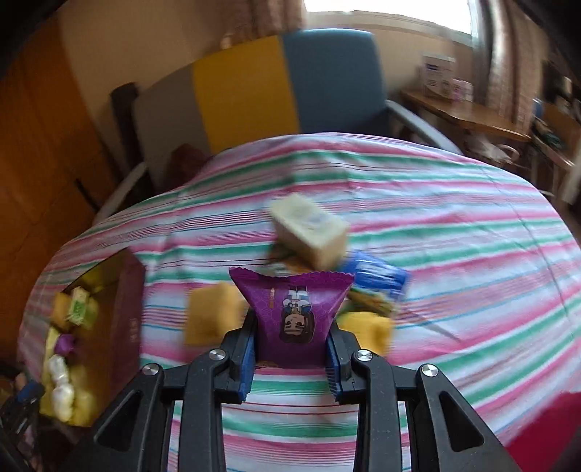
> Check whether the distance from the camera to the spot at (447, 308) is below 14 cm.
no
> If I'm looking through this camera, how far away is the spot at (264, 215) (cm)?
35.3 cm
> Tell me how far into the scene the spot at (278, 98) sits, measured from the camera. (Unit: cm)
71.1 cm
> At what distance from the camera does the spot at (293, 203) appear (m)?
0.282 m
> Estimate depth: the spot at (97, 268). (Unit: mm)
302 mm
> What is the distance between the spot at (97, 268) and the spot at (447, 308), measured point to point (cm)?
54.6 cm
